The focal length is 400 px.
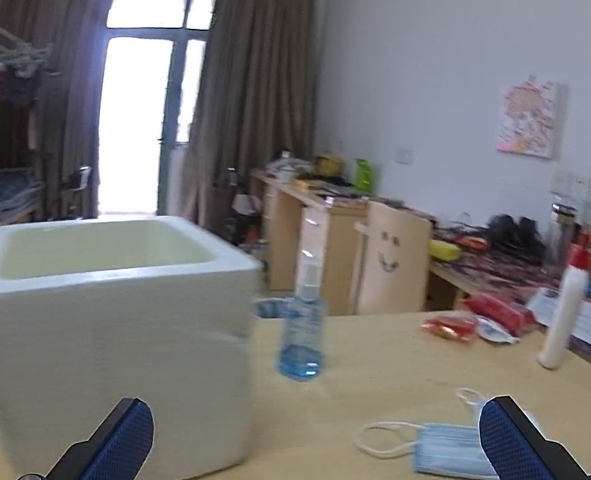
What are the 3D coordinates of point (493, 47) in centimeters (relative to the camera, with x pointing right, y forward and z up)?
(84.3, 143.0, 87.0)

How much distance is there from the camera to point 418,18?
1.983m

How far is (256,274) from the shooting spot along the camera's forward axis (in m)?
0.236

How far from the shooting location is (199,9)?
327.7 cm

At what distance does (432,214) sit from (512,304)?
1.342 m

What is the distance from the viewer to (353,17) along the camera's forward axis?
9.299 ft

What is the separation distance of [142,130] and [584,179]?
3469 mm

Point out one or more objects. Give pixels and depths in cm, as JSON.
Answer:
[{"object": "blue spray bottle", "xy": [303, 326], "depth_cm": 39.2}, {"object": "blue mask", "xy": [444, 451], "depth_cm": 26.9}, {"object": "white foam box", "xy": [107, 332], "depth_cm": 18.7}]

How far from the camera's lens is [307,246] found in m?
1.981

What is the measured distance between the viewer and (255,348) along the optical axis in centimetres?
45.6

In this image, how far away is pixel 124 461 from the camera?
0.266ft

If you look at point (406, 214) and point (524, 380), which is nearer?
point (524, 380)

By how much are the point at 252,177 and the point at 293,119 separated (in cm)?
68.5

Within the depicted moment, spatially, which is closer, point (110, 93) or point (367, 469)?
point (367, 469)

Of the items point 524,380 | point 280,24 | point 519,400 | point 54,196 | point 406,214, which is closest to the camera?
point 519,400

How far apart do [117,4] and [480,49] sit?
326.0 centimetres

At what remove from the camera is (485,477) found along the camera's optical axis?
25.3cm

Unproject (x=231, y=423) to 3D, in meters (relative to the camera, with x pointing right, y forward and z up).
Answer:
(-0.046, 0.252, -0.127)
